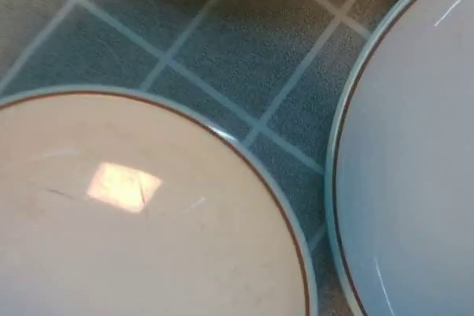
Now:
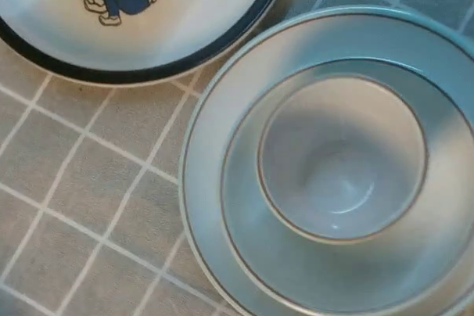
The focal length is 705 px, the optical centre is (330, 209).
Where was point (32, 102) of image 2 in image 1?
out of view
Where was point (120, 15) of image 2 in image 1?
out of view
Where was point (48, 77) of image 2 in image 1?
out of view
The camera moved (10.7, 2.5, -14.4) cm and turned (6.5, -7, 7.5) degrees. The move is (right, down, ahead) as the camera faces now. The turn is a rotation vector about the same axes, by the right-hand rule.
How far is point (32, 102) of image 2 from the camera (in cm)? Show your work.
Same point in image 1: out of view, so can't triangulate
Depth ≈ 40.8 cm
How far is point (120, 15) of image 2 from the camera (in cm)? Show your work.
Same point in image 1: out of view, so can't triangulate
Depth ≈ 40.3 cm
